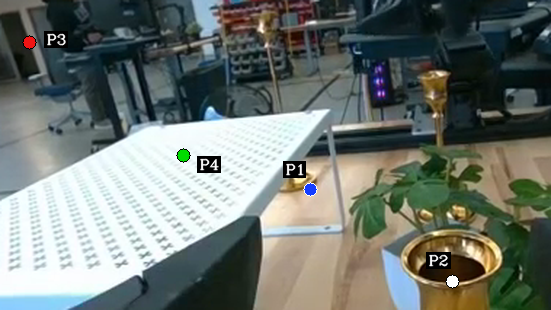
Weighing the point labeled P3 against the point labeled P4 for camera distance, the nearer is the point labeled P4.
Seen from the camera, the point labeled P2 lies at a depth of 152mm.
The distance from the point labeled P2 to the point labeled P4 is 323mm.
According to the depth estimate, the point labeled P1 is 663mm from the camera.
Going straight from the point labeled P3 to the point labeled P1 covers 4993mm.
